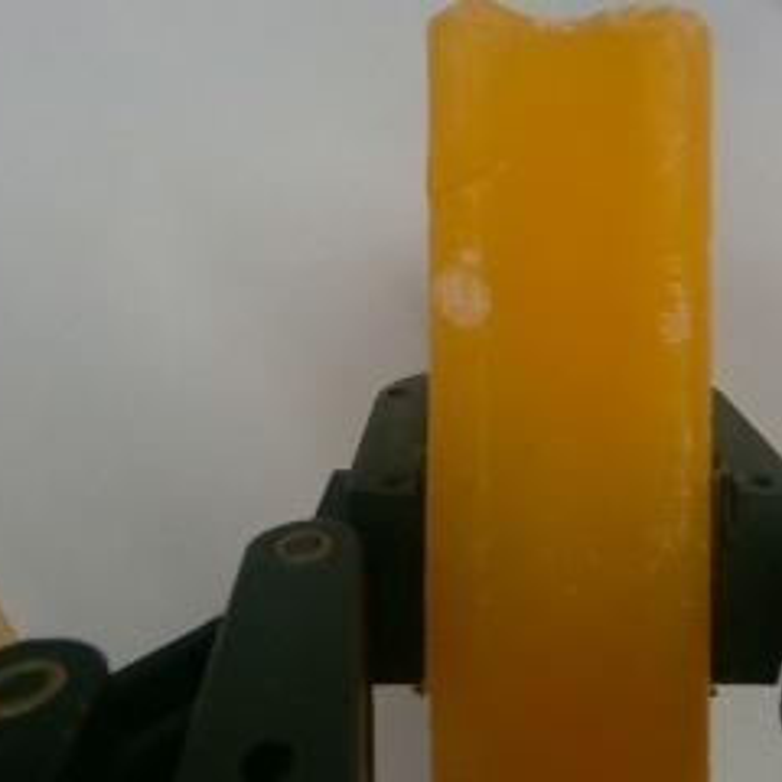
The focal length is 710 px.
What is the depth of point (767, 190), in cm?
18.2
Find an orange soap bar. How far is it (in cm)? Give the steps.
Location: (568, 154)
Endpoints: (431, 391), (708, 391)
Size in the image = 708 − 431 = 277 px
Actual size ≈ 3.0 cm
Depth = focal length × actual size ÷ size in the image = 710 × 3.0 ÷ 277 = 7.7 cm
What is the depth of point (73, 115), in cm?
18.1
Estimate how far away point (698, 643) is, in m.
0.076
